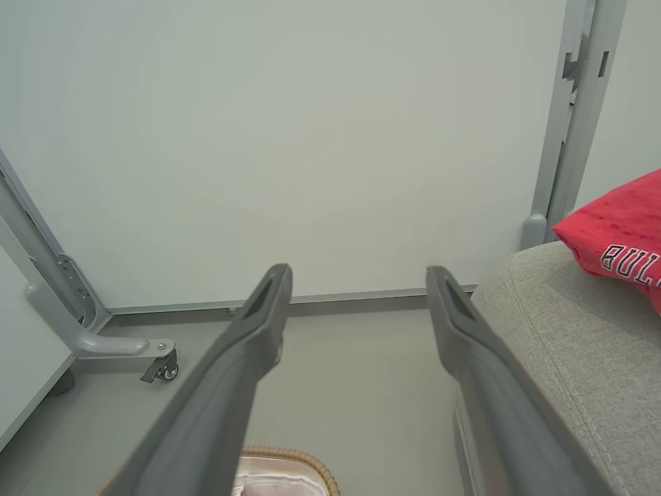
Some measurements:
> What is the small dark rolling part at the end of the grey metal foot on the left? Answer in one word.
Caster
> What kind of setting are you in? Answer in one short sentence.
I am indoors, in a space with a plain grey floor and white panels in grey metal frames.
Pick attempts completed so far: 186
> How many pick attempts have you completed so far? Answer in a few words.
186 pick attempts
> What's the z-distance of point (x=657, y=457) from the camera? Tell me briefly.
Seen from the camera, point (x=657, y=457) lies at a depth of 17.4 cm.
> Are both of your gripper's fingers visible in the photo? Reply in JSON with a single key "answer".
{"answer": "yes"}
